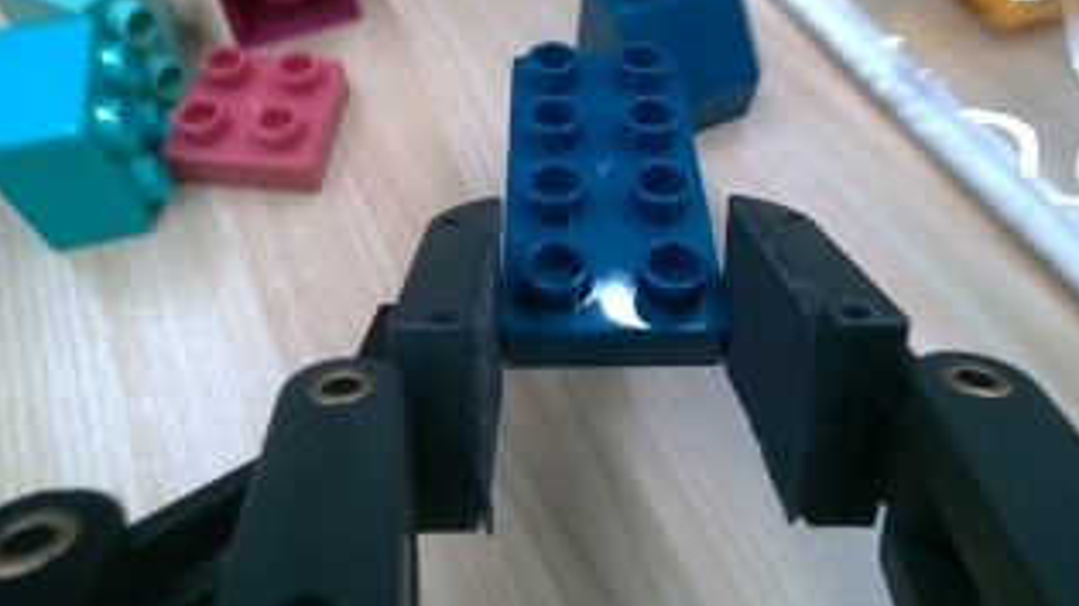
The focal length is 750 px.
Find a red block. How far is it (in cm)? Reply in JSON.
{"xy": [258, 111], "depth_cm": 15.6}
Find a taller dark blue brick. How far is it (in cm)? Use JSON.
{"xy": [611, 272], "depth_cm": 9.8}
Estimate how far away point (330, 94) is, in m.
0.164
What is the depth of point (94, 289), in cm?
14.5
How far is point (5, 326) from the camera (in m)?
0.140
